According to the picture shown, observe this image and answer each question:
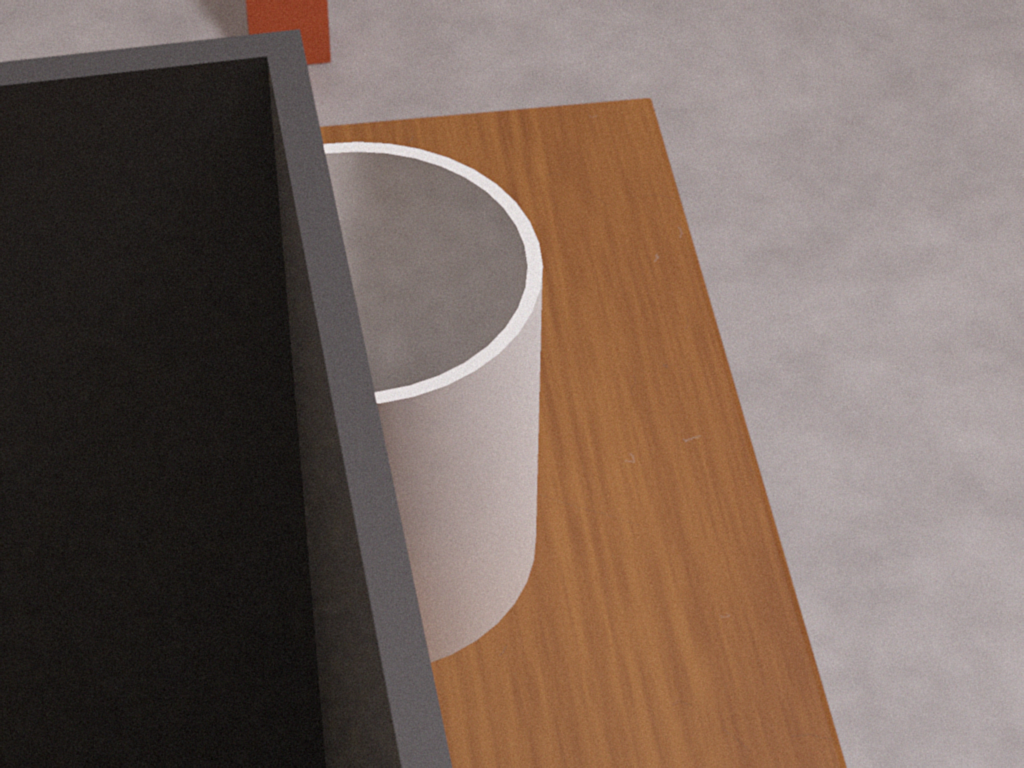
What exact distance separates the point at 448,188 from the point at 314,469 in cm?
17.8

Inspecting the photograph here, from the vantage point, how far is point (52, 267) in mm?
362

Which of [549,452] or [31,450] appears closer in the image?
[31,450]

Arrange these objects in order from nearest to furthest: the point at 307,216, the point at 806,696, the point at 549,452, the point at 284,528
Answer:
1. the point at 307,216
2. the point at 284,528
3. the point at 806,696
4. the point at 549,452

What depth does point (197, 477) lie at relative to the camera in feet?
1.318

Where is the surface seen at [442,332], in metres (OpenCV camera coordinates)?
(-0.016, -0.012, 0.563)

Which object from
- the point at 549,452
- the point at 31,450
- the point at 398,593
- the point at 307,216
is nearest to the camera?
the point at 398,593

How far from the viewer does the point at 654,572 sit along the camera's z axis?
560 millimetres

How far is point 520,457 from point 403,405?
0.162ft

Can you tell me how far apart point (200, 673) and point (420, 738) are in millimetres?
187

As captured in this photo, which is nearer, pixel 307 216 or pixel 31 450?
pixel 307 216

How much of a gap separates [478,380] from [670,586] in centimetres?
9.7

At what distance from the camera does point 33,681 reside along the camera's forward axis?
432mm

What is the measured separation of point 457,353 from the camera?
0.564 meters

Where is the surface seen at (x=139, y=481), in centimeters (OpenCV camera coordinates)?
(-6.2, 1.6, 40.0)

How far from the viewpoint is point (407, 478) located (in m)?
0.494

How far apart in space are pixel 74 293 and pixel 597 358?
25.8cm

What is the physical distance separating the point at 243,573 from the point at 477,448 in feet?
0.294

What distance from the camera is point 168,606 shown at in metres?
0.424

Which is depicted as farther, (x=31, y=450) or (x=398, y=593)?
(x=31, y=450)

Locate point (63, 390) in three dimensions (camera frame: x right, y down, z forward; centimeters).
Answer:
(-7.2, 0.1, 38.1)

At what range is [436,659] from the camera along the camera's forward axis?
0.542 metres

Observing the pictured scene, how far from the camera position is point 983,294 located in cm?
166.6
